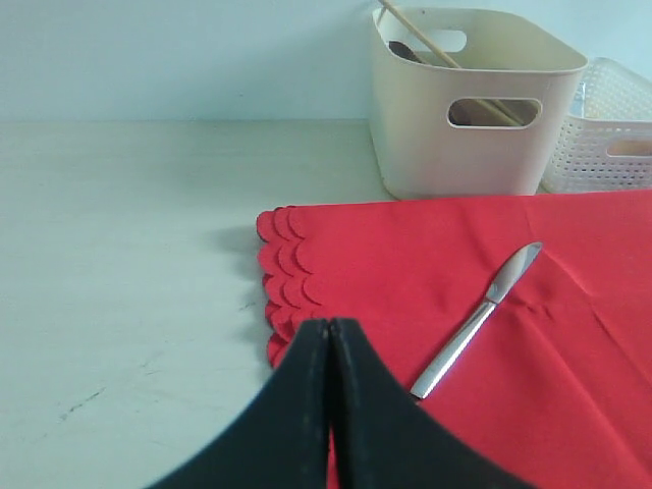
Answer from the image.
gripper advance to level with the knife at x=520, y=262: 10.9 inches
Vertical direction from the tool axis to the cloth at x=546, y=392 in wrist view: down
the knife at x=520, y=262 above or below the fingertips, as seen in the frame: above
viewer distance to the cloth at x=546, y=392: 12.5 inches
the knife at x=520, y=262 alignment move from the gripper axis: right by 6.3 inches / down by 4.2 inches
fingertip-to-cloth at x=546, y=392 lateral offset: right by 5.5 inches
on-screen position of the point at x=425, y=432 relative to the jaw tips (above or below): below
